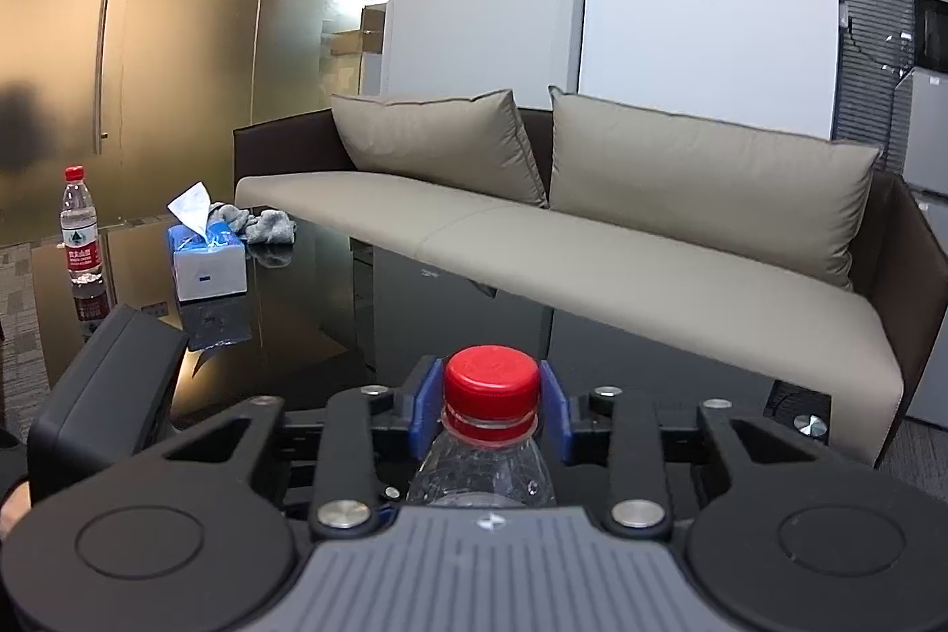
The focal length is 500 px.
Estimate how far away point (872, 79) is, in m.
1.37
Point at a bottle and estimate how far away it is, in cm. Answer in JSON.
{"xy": [78, 210], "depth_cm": 55.3}
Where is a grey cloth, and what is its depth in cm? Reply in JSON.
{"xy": [268, 228], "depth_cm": 84.2}
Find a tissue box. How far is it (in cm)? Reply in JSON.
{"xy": [209, 267], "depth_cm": 58.3}
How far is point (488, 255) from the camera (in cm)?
102.4
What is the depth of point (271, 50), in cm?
304.0
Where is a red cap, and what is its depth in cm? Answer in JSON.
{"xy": [489, 383], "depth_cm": 13.0}
